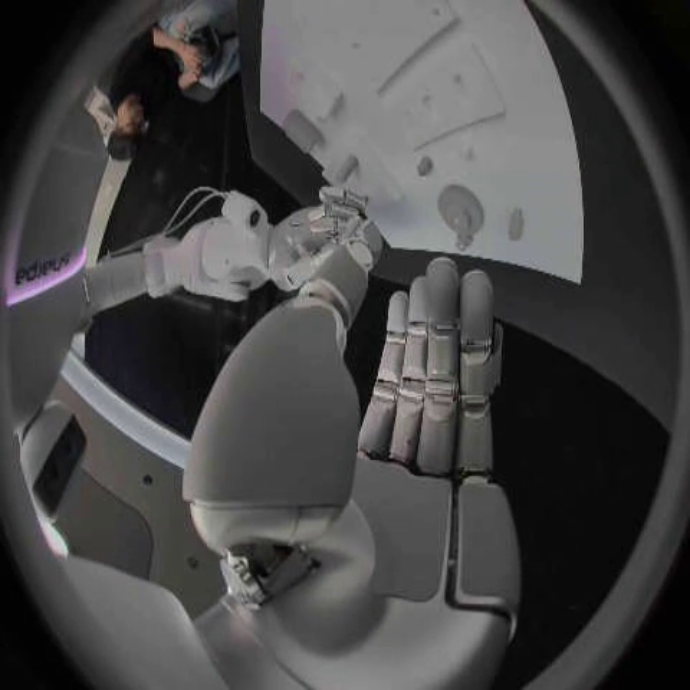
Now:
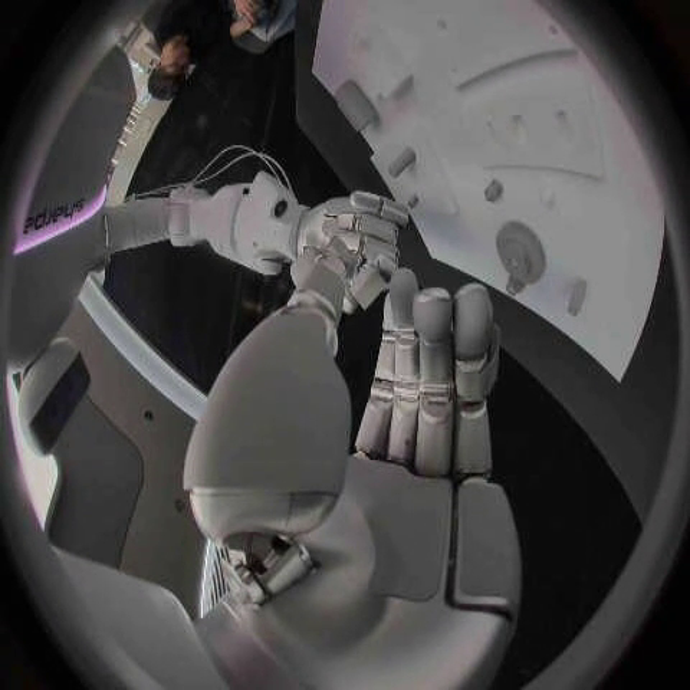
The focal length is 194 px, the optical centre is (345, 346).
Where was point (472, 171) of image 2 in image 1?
[404, 157]
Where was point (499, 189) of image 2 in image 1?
[429, 162]
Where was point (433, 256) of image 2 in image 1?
[393, 246]
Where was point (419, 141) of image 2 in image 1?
[358, 147]
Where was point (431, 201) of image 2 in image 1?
[379, 196]
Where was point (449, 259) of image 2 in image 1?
[406, 243]
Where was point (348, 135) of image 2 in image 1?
[298, 159]
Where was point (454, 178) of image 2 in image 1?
[393, 168]
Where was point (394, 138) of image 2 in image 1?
[337, 150]
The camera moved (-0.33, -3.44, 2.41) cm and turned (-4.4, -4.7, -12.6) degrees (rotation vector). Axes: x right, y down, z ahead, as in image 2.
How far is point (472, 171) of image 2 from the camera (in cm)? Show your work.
Same point in image 1: (404, 157)
Lens distortion: too large to triangulate
Estimated depth ~ 15.0 cm
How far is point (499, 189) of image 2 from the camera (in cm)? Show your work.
Same point in image 1: (429, 162)
Lens distortion: too large to triangulate
Estimated depth ~ 13.2 cm
